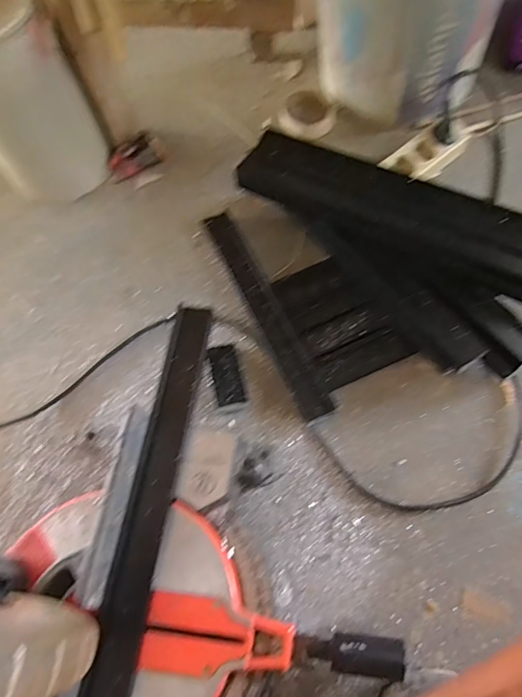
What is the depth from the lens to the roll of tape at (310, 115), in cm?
80.7
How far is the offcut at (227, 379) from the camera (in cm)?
64.3
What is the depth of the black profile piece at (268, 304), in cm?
67.7
